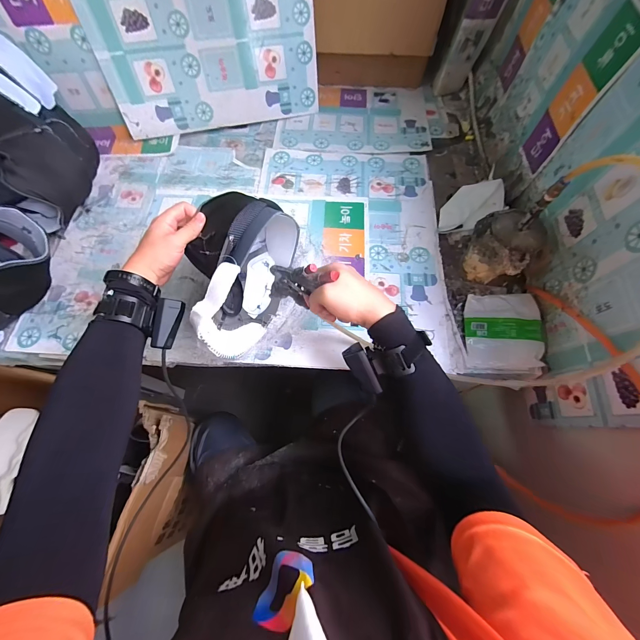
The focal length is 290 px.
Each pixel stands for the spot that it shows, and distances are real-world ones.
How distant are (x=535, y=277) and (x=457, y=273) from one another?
14.3 cm

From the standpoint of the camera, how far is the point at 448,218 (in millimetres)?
601

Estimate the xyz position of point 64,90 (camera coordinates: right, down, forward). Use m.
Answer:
(-0.565, -0.508, 0.635)

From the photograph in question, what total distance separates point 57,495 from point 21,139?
610 mm

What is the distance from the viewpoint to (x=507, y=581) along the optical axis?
0.222 m

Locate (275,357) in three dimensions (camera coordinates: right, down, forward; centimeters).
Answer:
(-7.7, 6.5, 50.0)

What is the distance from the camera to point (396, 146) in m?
0.707

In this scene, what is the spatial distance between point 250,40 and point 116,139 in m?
0.399

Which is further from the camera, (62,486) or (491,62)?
(491,62)

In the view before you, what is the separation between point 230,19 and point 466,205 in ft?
2.093

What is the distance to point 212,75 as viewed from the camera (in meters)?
0.664

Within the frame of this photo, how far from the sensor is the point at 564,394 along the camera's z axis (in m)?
0.471

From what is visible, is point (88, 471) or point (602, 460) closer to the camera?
point (88, 471)

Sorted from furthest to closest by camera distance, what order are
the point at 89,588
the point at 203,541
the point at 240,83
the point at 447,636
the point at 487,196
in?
the point at 240,83 > the point at 487,196 > the point at 203,541 > the point at 89,588 > the point at 447,636

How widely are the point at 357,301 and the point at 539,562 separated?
11.12 inches

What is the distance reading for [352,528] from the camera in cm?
37.3

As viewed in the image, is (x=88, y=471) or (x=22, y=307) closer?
(x=88, y=471)

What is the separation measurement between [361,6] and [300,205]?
1.565 feet

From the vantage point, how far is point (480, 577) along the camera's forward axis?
23.7 cm

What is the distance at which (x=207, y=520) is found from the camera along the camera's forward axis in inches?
21.84

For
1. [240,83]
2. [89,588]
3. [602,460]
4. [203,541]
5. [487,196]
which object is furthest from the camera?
[240,83]

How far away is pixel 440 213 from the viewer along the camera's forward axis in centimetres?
61.9

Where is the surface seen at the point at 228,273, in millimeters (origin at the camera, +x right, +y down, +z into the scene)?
(-118, -60, 371)
